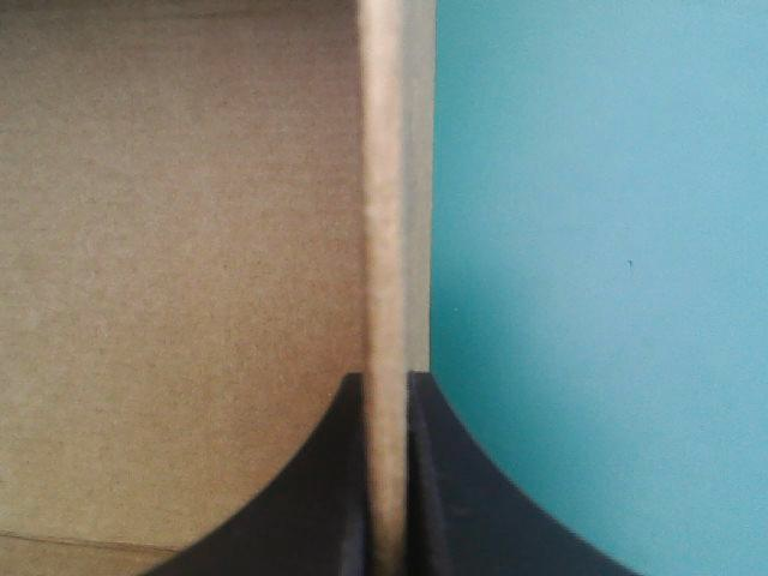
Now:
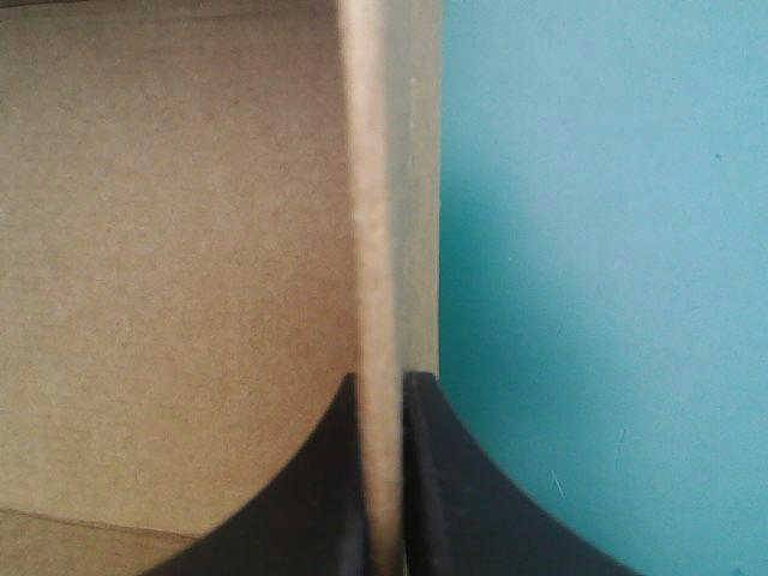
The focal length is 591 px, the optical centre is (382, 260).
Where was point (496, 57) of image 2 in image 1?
[476, 149]
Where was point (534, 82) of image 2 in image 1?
[501, 174]
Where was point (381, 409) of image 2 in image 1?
moved
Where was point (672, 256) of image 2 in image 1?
[579, 329]
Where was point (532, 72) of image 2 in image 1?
[501, 166]
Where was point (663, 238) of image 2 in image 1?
[575, 314]
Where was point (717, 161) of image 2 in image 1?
[627, 263]
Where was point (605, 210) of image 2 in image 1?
[535, 283]
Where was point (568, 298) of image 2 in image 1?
[493, 346]
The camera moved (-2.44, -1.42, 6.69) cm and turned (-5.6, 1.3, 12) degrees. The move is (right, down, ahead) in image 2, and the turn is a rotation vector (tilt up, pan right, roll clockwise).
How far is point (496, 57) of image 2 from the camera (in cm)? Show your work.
Same point in image 1: (476, 149)
Lens distortion: small
With the camera's turn undone = (476, 149) rotated by (5.6, -1.3, -12) degrees = (433, 72)
Disparity in x = 433 − 496 = -63 px
Pixels from centre = 433 − 382 = 51 px
Depth = (focal length × move right − pixels from centre × move ahead) / disparity = (591 × (-2.44) − 51 × 6.69) / (-63) = (-1442.04 − 341.19) / (-63) = -1783.23 / (-63) = 28.3 cm
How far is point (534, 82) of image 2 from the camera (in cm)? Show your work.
Same point in image 1: (501, 174)
Lens distortion: small
With the camera's turn undone = (501, 174) rotated by (5.6, -1.3, -12) degrees = (463, 93)
Disparity in x = 463 − 534 = -71 px
Pixels from centre = 463 − 382 = 81 px
Depth = (focal length × move right − pixels from centre × move ahead) / disparity = (591 × (-2.44) − 81 × 6.69) / (-71) = (-1442.04 − 541.89) / (-71) = -1983.93 / (-71) = 27.9 cm
